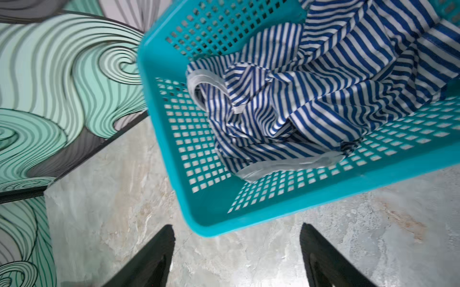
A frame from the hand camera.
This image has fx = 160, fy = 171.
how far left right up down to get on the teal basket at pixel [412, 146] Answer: Right by 13.4 cm and up by 2.9 cm.
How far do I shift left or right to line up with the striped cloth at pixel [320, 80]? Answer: Right by 9.5 cm.
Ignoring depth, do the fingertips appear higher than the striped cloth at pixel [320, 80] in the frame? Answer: No.
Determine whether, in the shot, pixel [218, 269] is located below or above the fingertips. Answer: Below.
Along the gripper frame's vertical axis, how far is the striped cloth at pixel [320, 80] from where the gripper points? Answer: Up by 6.3 cm.
